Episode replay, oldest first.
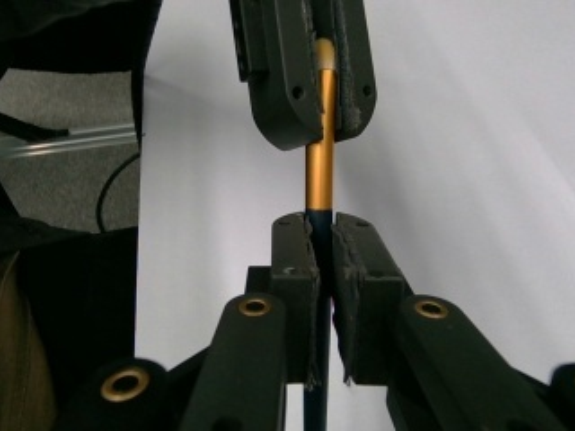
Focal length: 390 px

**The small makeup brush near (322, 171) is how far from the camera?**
3.6 in

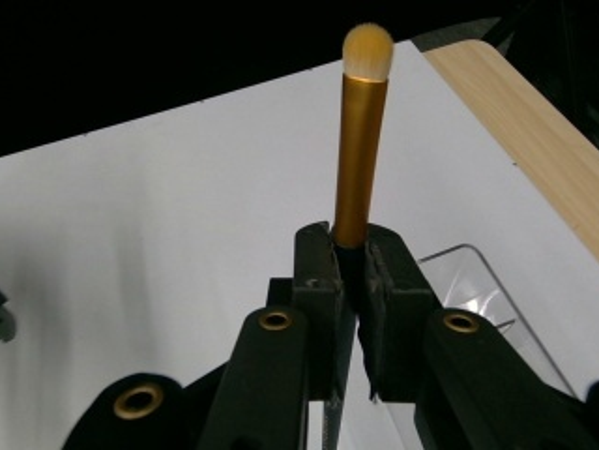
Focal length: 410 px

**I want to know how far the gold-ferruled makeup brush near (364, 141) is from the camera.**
3.3 in

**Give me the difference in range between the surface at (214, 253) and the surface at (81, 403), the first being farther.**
2.2 in

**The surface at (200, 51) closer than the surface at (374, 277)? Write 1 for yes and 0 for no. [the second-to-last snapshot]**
0

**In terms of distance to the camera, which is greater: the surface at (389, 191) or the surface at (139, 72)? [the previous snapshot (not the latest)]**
The surface at (139, 72)

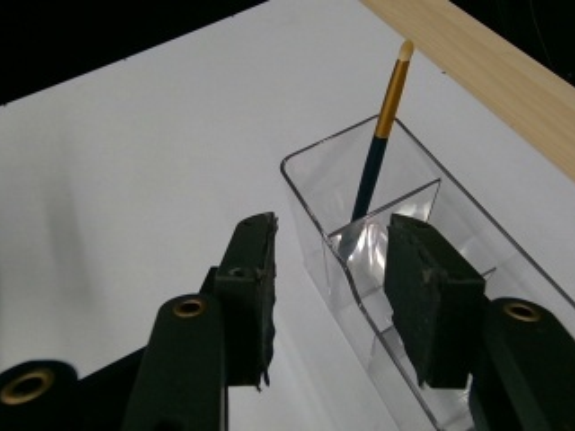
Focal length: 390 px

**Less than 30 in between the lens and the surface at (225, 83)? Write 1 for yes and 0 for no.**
1

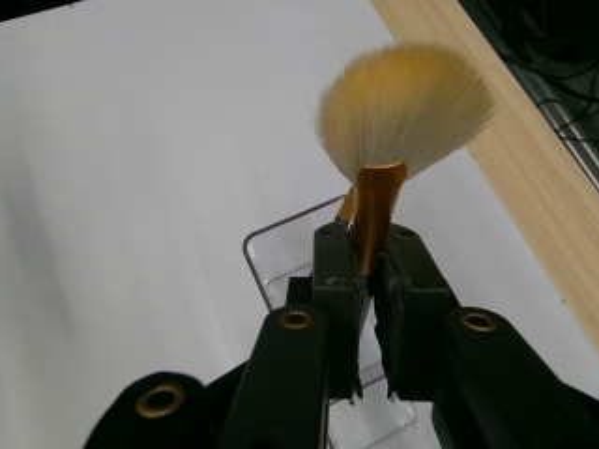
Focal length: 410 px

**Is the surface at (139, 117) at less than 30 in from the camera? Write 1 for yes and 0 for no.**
1

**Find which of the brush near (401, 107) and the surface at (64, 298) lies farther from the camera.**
The surface at (64, 298)

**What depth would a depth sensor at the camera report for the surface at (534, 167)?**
13.7 in

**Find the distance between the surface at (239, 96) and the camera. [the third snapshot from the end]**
17.1 in

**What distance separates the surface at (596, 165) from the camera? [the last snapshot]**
45.0 in

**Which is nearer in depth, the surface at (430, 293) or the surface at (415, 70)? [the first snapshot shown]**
The surface at (430, 293)

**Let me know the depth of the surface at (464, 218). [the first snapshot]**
9.5 in

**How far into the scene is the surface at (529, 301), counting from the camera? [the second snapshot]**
11.7 in

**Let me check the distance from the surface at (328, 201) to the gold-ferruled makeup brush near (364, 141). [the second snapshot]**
10.8 in

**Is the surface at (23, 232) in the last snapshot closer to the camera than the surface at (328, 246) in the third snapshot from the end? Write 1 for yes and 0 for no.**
0

